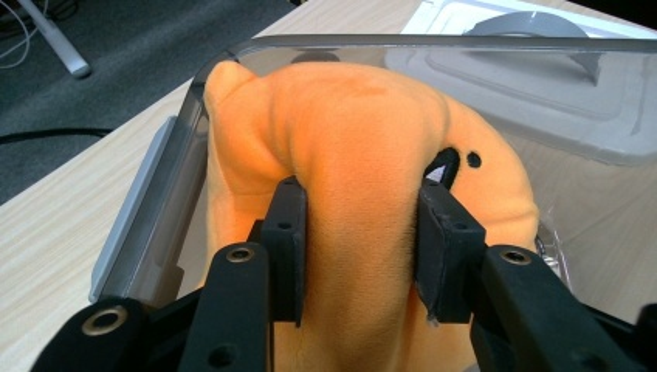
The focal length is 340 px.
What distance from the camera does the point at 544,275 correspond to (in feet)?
0.206

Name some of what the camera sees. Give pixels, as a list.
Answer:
- orange plush toy [364, 117]

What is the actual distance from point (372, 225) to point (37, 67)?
1.846 m

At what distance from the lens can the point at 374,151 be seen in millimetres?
91

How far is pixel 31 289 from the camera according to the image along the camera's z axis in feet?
0.788

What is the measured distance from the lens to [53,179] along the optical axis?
0.291m

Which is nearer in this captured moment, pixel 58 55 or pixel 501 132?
pixel 501 132

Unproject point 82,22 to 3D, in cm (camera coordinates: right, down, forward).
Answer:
(-113.9, -75.9, 154.6)

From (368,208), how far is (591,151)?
0.274 m

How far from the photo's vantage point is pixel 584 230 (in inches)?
9.36

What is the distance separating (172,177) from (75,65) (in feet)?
5.182

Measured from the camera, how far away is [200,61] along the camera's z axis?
4.430ft

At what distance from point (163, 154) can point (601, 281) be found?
0.889 ft

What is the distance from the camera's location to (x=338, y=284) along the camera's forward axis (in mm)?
88

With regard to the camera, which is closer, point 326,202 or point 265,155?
point 326,202

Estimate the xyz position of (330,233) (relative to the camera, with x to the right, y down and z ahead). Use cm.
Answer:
(0.1, 1.2, 8.8)

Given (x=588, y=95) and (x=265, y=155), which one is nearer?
(x=265, y=155)

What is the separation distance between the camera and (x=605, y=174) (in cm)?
26.0
